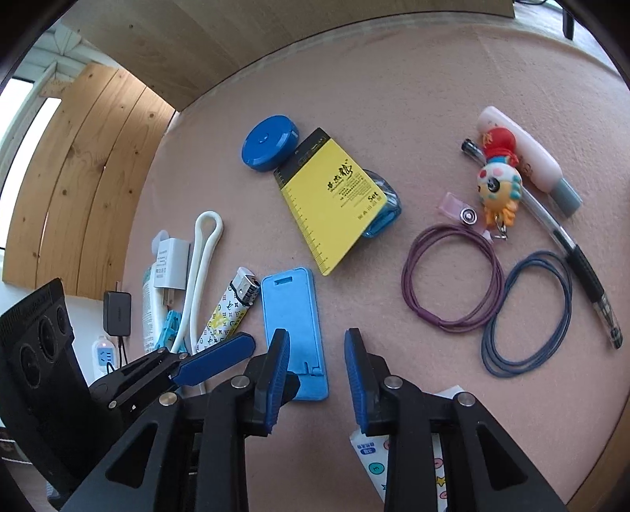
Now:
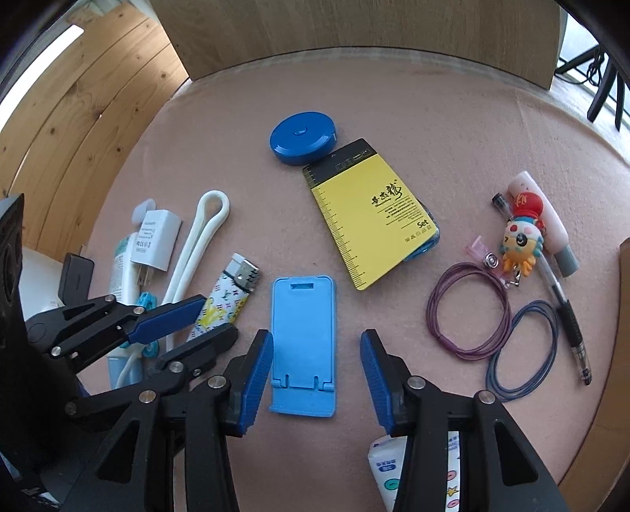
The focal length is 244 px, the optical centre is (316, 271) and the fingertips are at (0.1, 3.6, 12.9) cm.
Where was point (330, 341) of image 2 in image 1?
[314, 328]
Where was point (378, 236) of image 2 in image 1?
[335, 220]
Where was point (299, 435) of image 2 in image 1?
[295, 418]
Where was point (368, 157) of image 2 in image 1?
[324, 144]
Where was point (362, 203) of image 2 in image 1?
[320, 191]
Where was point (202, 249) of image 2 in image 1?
[207, 266]
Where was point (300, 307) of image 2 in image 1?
[284, 300]
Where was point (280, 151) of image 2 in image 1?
[250, 162]
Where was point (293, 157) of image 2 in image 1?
[262, 164]
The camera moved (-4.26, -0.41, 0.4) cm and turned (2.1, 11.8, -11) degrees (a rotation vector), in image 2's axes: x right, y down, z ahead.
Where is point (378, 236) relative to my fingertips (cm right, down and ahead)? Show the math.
Same point in image 1: (335, 220)
Lens distortion: small
Without the rotation = (335, 220) rotated by (-2.1, -11.8, 11) degrees = (293, 229)
Shift in x = 293 - 378 = -85 px
Pixels from centre = 293 - 316 = -23 px
Depth = (focal length × move right - pixels from centre × move ahead) / shift = (244 × (-4.26) - (-23) × 0.4) / (-85) = (-1039.44 - (-9.2)) / (-85) = -1030.24 / (-85) = 12.1 cm
Right of the camera = (x - centre x) × depth / focal length = (378 - 316) × 12.1 / 244 = 3.1 cm
Down from the camera = (y - centre y) × depth / focal length = (236 - 271) × 12.1 / 244 = -1.7 cm
Offset = (right, down, depth) - fingertips = (3.1, -1.7, 12.1) - (0.1, 3.6, 12.9) = (3.0, -5.3, -0.8) cm
Would the fingertips close on that exact spot? no
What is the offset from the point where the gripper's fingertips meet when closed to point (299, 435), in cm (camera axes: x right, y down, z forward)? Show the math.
Same point in image 1: (295, 418)
Lens distortion: noticeable, but triangulation still works here
Without the rotation = (295, 418) rotated by (-2.1, -11.8, 11) degrees = (210, 426)
Shift in x = 210 - 299 = -89 px
Pixels from centre = 210 - 316 = -106 px
Depth = (focal length × move right - pixels from centre × move ahead) / shift = (244 × (-4.26) - (-106) × 0.4) / (-89) = (-1039.44 - (-42.4)) / (-89) = -997.04 / (-89) = 11.2 cm
Right of the camera ≈ -0.9 cm
Down from the camera ≈ 9.0 cm
Offset = (right, down, depth) - fingertips = (-0.9, 9.0, 11.2) - (0.1, 3.6, 12.9) = (-1.0, 5.4, -1.7) cm
Would the fingertips close on that exact spot? no
